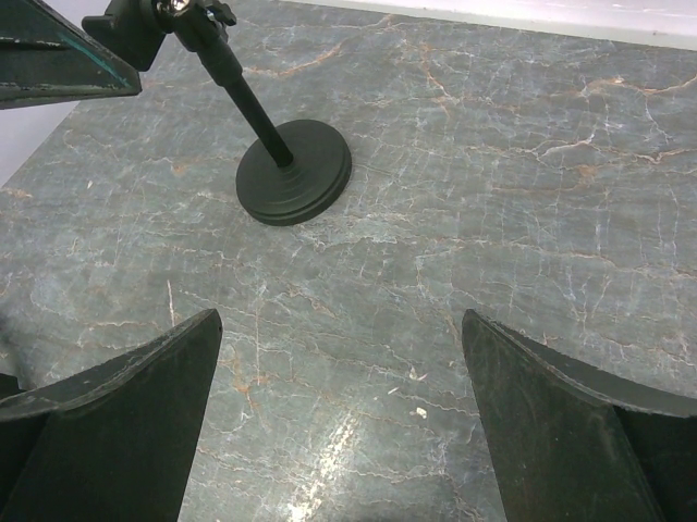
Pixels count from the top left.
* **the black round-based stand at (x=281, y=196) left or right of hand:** left
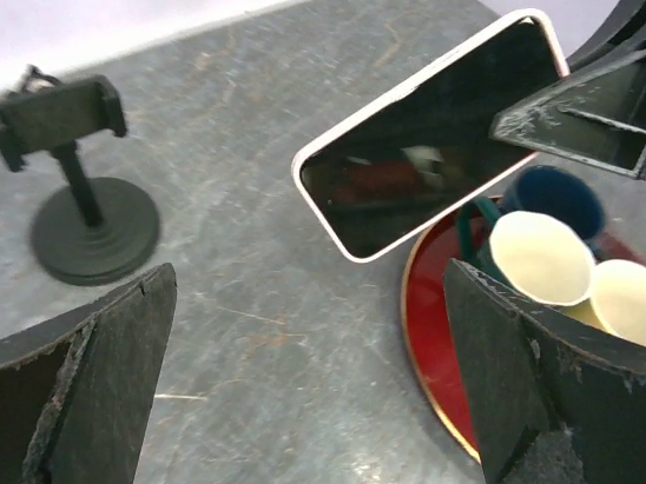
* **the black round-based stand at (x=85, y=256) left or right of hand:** left
